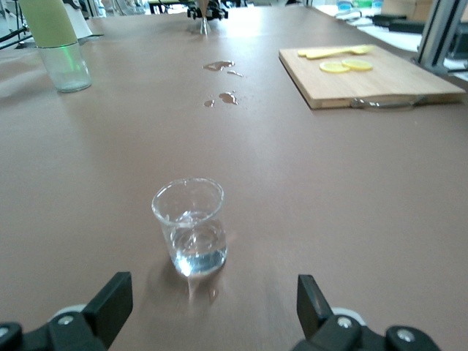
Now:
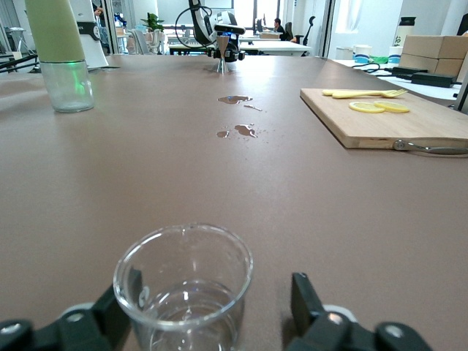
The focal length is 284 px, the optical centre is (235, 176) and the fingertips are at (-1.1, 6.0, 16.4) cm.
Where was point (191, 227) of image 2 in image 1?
[189, 182]
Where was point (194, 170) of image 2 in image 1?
[188, 138]
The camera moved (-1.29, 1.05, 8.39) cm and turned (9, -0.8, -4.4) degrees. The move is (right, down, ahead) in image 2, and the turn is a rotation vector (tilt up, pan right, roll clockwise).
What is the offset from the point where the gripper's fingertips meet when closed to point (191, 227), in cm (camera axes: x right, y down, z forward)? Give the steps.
Match in image 1: (189, 182)
Lens distortion: small
Corrected for the turn = (189, 182) rotated by (-9, 0.8, 4.4) degrees = (190, 224)
Shift in y = 224 - 227 = -3 px, too small to triangulate
Estimated depth ≈ 19.4 cm
Right of the camera = (x - centre x) · depth / focal length = (191 - 235) · 19.4 / 284 = -3.0 cm
Down from the camera = (y - centre y) · depth / focal length = (227 - 176) · 19.4 / 284 = 3.5 cm
Offset = (right, down, depth) - fingertips = (-3.0, 3.5, 19.4) - (-1.1, 6.0, 16.4) = (-1.9, -2.5, 3.0) cm
Would the fingertips close on that exact spot? no
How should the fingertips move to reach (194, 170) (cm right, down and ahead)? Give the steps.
Match in image 1: (188, 138)
Lens distortion: small, but the point shifts too little to triangulate reliably
Estimated depth ≈ 30.0 cm
Right of the camera = (x - centre x) · depth / focal length = (194 - 235) · 30.0 / 284 = -4.3 cm
Down from the camera = (y - centre y) · depth / focal length = (170 - 176) · 30.0 / 284 = -0.6 cm
Offset = (right, down, depth) - fingertips = (-4.3, -0.6, 30.0) - (-1.1, 6.0, 16.4) = (-3.2, -6.6, 13.6) cm
Would the fingertips close on that exact spot? no
